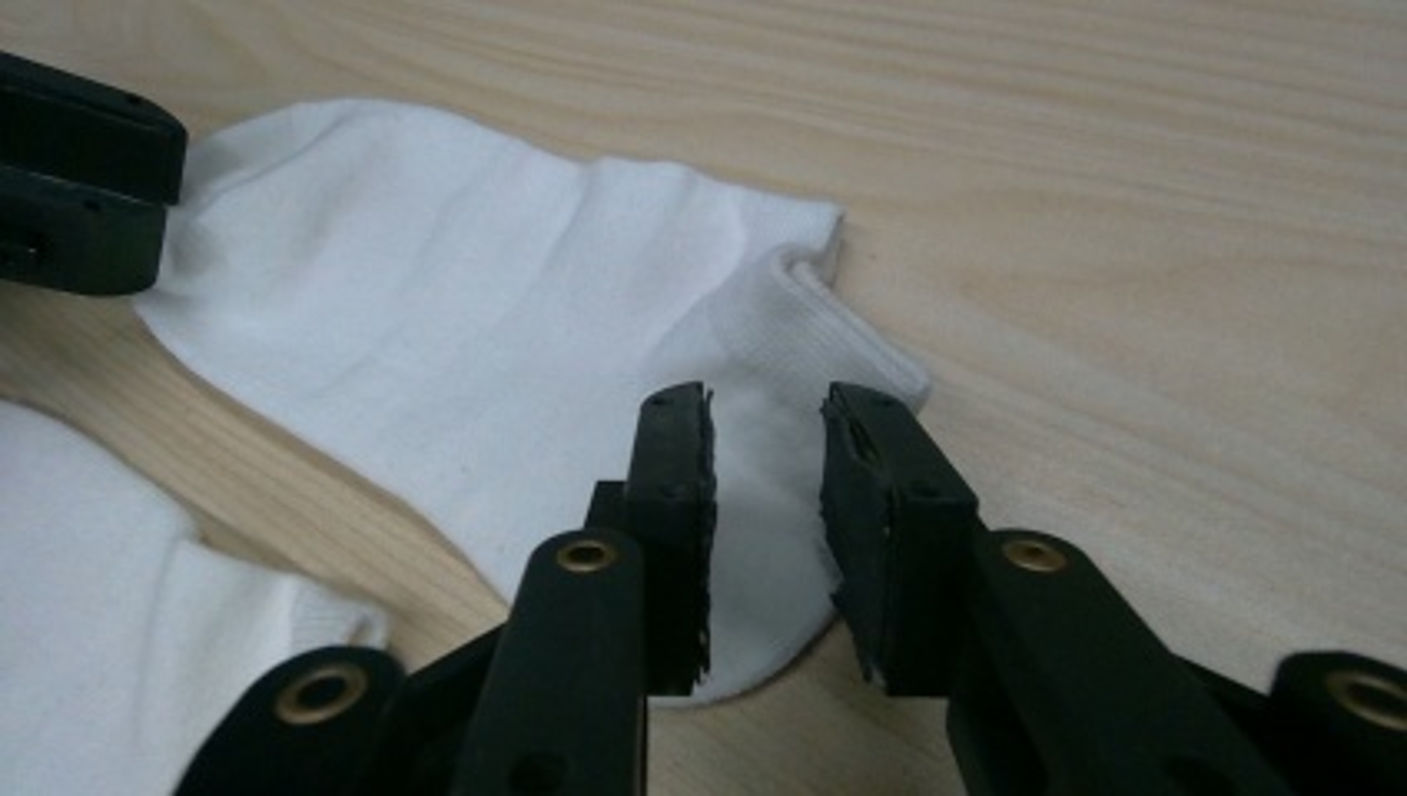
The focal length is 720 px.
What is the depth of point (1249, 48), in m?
0.144
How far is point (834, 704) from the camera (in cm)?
10.1
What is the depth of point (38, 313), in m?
0.175
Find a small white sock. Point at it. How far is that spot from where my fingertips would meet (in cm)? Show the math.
Where the fingertips would meet: at (759, 439), depth: about 11.2 cm
Small white sock: at (443, 290), depth: about 14.7 cm
Ahead = object depth - fingertip depth = 14.7 - 11.2 = 3.5 cm
Right of the fingertips: about -6.2 cm
Down from the fingertips: about -2.8 cm
Distance = sqrt(ahead^2 + right^2 + down^2) = sqrt(3.5^2 + (-6.2)^2 + (-2.8)^2) = 7.7 cm
